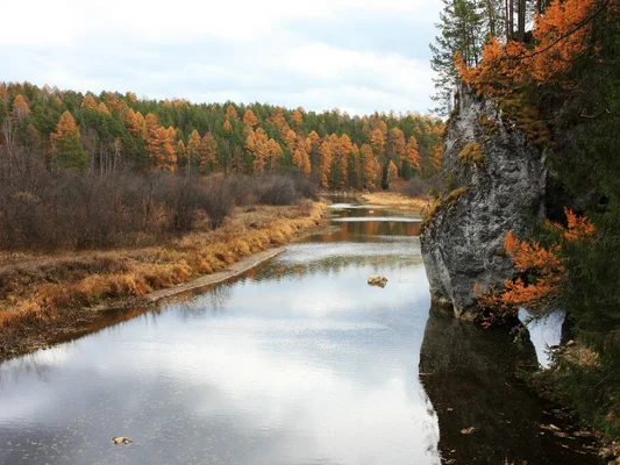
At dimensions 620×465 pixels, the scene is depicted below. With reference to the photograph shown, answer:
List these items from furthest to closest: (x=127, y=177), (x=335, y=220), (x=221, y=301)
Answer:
(x=335, y=220)
(x=127, y=177)
(x=221, y=301)

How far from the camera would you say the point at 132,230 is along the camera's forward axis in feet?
109

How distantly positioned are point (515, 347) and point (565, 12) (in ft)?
34.0

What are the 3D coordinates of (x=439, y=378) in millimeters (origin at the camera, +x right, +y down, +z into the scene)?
(3740, 4228, 15206)

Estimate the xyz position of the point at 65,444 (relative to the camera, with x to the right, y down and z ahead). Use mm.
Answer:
(-5194, 4517, 11358)

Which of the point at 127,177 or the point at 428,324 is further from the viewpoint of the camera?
the point at 127,177

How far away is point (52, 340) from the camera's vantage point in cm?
1860

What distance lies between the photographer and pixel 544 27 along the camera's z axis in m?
15.2

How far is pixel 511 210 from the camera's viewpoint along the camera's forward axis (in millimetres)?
17969

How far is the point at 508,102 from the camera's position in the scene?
17987 millimetres

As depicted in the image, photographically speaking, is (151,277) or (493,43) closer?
(493,43)

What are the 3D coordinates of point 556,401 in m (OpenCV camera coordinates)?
(6.23, 4.27, 13.19)

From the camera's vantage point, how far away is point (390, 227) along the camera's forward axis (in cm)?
5451

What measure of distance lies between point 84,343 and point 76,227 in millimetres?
12601

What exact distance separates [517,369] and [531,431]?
112 inches

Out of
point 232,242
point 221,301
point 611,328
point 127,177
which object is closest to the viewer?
point 611,328

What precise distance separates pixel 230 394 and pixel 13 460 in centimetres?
515

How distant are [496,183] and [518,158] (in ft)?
3.59

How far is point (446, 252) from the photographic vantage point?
66.0ft

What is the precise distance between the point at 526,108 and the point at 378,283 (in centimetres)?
1292

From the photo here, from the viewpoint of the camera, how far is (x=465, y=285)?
20070 millimetres

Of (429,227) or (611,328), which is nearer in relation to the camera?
(611,328)

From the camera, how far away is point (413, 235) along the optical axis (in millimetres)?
47265
